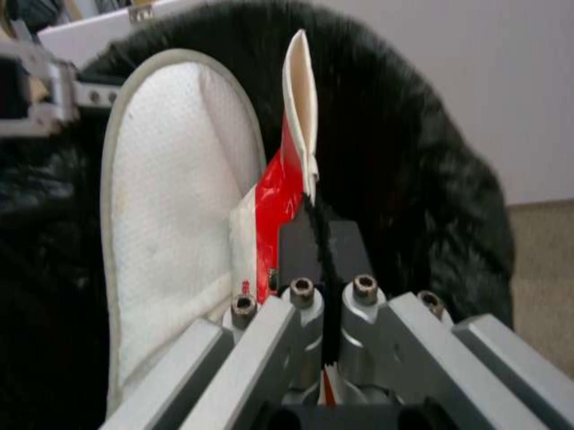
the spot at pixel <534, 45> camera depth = 18.3 inches
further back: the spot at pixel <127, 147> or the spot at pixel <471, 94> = The spot at pixel <471, 94>
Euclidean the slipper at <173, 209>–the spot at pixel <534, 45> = 22.7 inches
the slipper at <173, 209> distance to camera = 7.8 inches
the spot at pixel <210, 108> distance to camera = 8.3 inches
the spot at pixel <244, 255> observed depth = 7.1 inches
